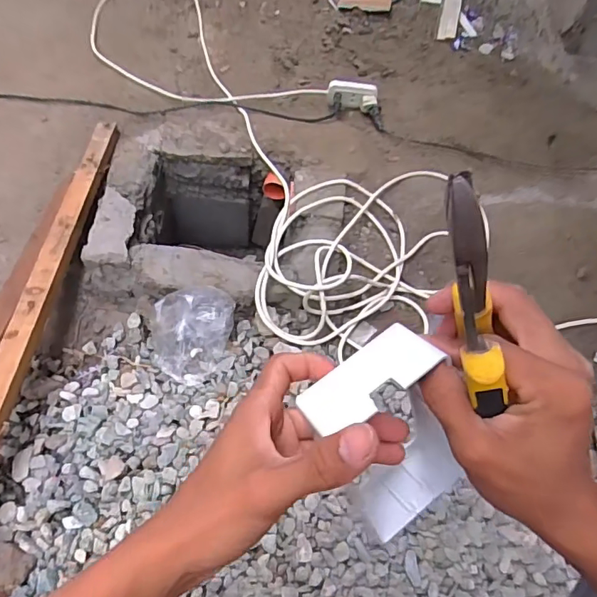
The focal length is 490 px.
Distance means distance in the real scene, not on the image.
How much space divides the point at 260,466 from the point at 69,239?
81.6cm

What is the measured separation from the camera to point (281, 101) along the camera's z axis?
1.22m

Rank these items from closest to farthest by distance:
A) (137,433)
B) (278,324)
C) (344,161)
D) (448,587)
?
(448,587), (137,433), (278,324), (344,161)

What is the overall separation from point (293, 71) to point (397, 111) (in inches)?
11.97

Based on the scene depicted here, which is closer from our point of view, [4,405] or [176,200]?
[4,405]

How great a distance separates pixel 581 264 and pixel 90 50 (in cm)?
129.2

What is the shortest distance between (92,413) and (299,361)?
2.103 feet

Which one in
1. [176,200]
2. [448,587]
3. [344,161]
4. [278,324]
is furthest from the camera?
[176,200]

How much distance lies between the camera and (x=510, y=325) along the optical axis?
258 mm

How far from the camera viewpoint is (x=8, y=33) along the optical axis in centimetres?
127.1

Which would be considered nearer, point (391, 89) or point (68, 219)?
point (68, 219)

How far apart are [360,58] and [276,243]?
2.254 feet

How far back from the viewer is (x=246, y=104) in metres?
1.21

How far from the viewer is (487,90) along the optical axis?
1214mm

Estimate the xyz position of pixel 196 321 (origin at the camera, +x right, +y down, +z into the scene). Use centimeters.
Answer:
(-18.6, 4.2, 89.3)

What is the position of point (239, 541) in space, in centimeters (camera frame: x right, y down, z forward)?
(-2.8, 11.3, 22.7)

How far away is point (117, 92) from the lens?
1.21 meters

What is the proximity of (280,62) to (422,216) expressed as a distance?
607 mm

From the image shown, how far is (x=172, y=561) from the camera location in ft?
0.75

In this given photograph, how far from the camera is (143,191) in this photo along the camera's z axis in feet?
3.28

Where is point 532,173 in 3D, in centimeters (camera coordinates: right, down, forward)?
(54.6, -29.2, 114.3)

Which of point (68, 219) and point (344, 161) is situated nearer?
point (68, 219)

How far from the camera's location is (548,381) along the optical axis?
0.23 meters
